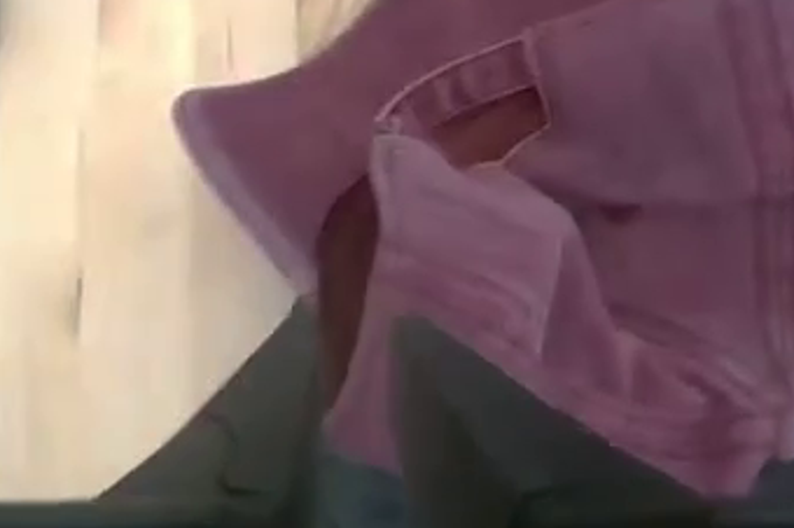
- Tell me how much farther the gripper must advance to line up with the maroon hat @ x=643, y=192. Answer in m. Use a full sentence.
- Along the gripper's pointing direction, the maroon hat @ x=643, y=192 lies ahead of the fingertips by 0.111 m.
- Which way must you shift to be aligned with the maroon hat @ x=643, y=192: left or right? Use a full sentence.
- From the hand's current position, the maroon hat @ x=643, y=192 is to the right.
